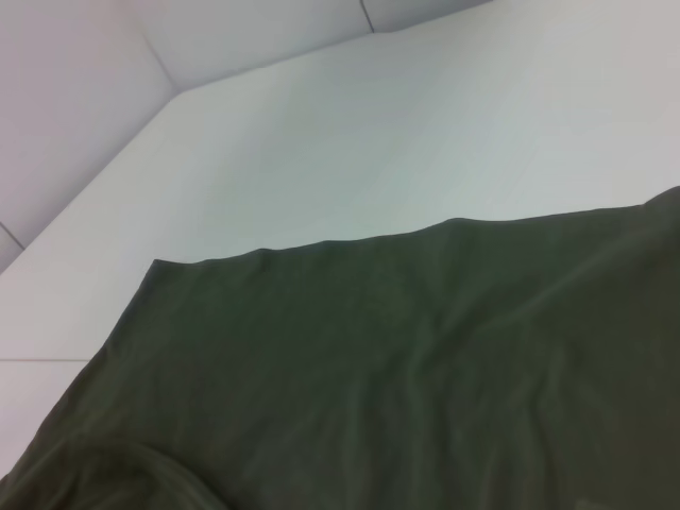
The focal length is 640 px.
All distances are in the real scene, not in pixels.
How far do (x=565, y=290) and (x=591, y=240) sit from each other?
0.151ft

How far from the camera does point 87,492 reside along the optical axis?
0.44m

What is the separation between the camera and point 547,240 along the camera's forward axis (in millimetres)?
434

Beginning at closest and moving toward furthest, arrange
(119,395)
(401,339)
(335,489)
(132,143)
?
(335,489) < (401,339) < (119,395) < (132,143)

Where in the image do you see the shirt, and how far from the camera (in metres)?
(425, 360), 0.397 metres

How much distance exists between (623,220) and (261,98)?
64.1 cm

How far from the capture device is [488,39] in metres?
0.76

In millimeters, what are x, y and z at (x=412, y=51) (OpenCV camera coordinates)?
(86, -266, 833)

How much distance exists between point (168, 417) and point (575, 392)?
11.01 inches

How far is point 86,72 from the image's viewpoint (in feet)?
3.27

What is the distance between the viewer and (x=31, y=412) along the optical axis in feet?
1.83

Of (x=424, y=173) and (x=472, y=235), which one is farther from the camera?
(x=424, y=173)

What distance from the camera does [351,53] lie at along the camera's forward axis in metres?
0.93

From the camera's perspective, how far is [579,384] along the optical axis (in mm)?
338

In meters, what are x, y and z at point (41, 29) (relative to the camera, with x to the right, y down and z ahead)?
(-0.439, -0.332, 0.940)

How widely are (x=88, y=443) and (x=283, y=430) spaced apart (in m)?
0.17

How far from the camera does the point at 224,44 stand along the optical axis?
1.05 metres

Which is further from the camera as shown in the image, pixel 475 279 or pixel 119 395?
pixel 119 395
